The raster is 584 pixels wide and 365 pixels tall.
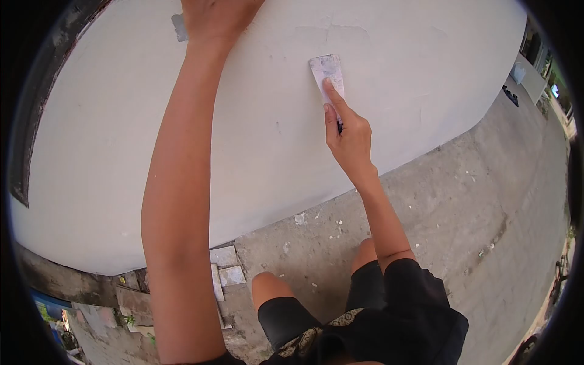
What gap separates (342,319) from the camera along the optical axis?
0.269 meters

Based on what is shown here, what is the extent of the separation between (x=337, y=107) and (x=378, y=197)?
0.164 m

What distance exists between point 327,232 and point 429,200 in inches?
20.71

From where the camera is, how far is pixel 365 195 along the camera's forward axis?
30.4cm

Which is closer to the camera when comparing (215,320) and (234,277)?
(215,320)

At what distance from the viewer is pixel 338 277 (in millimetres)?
696

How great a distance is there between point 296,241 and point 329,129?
1.978 ft

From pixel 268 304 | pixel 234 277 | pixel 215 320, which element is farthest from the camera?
pixel 234 277

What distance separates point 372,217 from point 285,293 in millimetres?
435

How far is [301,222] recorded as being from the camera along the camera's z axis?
0.803 metres

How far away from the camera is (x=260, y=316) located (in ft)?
1.686

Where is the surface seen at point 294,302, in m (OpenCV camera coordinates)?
(-0.011, 0.388, 0.521)

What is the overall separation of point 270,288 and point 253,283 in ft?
0.236

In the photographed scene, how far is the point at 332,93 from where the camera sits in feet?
0.816

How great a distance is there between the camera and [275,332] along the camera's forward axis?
0.457 m

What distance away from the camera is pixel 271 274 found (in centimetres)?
63.4

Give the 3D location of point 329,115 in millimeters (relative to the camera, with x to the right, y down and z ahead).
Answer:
(48, -103, 268)

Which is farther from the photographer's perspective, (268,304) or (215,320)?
(268,304)

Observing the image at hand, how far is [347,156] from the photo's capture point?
276 mm

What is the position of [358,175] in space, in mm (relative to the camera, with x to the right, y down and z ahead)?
(97, -13, 287)

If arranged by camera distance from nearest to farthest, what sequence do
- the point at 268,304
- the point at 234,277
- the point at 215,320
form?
the point at 215,320, the point at 268,304, the point at 234,277

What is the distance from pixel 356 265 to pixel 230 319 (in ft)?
2.217
